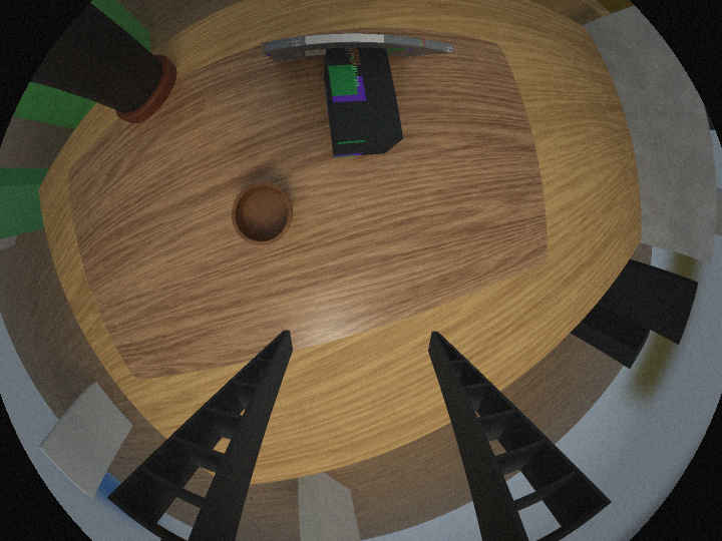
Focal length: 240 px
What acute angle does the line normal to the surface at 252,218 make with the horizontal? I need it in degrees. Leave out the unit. 90
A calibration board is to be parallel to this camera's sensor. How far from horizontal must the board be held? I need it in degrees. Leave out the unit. 17
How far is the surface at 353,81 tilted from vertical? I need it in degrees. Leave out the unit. 90
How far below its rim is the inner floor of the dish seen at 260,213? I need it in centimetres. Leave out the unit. 1.8
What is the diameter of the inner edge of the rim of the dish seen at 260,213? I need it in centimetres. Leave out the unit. 5.0
